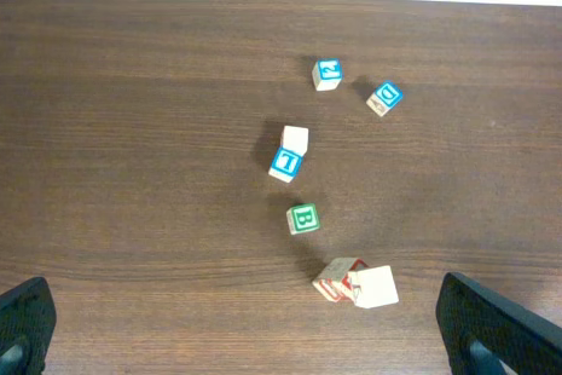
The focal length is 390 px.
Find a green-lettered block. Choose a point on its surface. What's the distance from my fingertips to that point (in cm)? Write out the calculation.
Where the fingertips would meet: pixel (245, 297), depth ≈ 9.5 cm
Green-lettered block: pixel (302, 213), depth ≈ 47.2 cm
Ahead = object depth − fingertip depth = 47.2 − 9.5 = 37.7 cm
Right of the fingertips ≈ 6.5 cm
Down from the fingertips ≈ 3.3 cm
Total distance = √(ahead² + right² + down²) = √(37.7² + 6.5² + 3.3²) = 38.4 cm
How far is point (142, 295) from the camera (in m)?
0.46
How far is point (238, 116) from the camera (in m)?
0.54
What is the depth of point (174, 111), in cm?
53.1
